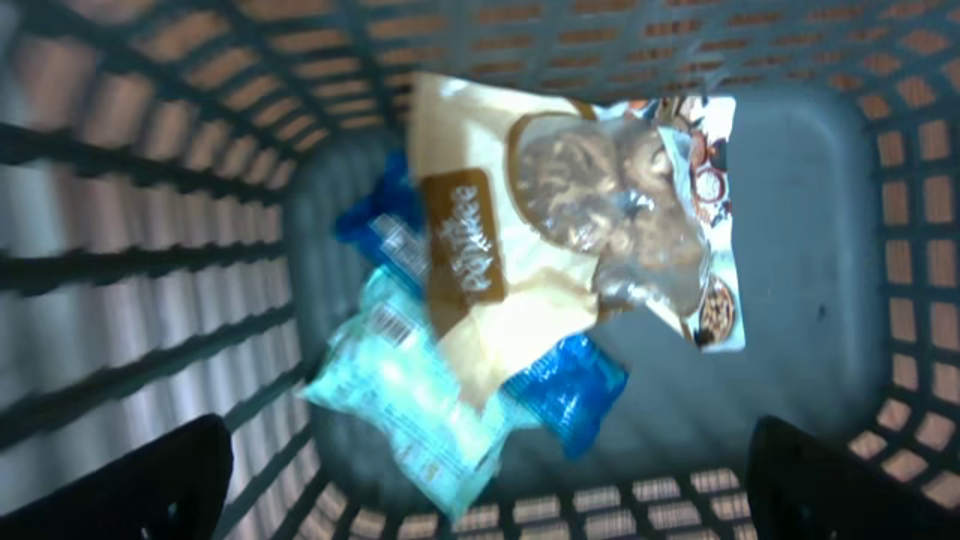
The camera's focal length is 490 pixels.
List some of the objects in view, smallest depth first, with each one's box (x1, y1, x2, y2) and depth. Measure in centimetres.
black plastic basket: [0, 0, 960, 538]; 17.9 cm
beige snack bag: [408, 74, 598, 408]; 23.3 cm
white printed snack bag: [408, 74, 740, 410]; 23.5 cm
light blue plastic packet: [298, 267, 538, 519]; 27.1 cm

